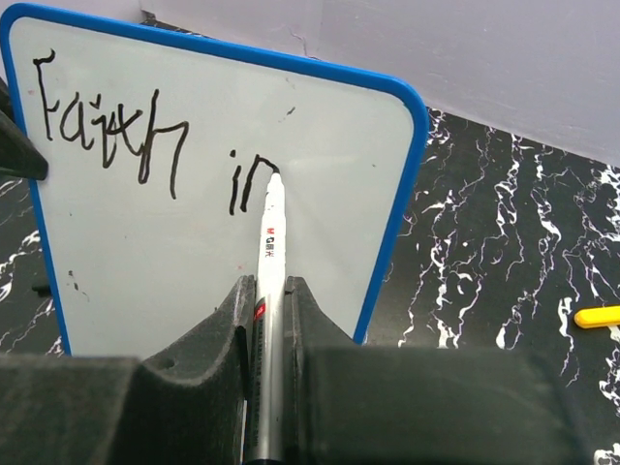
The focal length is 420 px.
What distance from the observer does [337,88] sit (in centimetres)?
16.7

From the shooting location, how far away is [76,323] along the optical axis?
0.29m

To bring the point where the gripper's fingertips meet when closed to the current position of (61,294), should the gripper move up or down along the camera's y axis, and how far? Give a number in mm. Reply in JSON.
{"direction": "down", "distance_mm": 24}

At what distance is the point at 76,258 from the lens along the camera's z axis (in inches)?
10.34

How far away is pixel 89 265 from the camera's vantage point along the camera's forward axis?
262 millimetres

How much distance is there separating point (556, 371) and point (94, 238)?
425mm

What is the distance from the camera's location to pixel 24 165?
227mm

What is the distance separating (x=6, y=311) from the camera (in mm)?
409

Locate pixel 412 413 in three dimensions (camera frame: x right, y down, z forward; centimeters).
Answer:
(0.8, 1.3, 3.1)

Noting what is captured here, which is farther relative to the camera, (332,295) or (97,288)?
(97,288)

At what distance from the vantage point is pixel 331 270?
21.5 centimetres

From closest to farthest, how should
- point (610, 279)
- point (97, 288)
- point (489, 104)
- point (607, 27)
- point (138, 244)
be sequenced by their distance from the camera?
point (138, 244)
point (97, 288)
point (610, 279)
point (607, 27)
point (489, 104)

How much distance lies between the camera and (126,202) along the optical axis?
230mm

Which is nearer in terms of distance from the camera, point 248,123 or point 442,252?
point 248,123

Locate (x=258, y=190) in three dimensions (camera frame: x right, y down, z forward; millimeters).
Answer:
(-25, -20, 204)

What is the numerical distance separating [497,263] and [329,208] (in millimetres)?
362

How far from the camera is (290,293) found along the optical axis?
0.12 meters

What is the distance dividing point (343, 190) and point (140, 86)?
0.349 feet

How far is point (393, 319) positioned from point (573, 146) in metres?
0.42

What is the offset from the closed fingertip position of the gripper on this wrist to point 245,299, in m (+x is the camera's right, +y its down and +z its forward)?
(-0.004, 0.000, -0.032)

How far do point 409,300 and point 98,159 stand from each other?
33.8 centimetres

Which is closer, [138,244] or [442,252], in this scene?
[138,244]

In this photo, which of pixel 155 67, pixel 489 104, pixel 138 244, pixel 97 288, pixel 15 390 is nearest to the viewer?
pixel 15 390

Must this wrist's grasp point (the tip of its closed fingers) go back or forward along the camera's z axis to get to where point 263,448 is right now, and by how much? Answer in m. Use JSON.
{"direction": "back", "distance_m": 0.064}

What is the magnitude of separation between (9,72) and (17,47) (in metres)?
0.02

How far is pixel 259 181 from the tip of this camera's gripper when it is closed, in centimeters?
6.9

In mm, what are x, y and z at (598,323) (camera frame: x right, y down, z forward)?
(297, 94, 439)
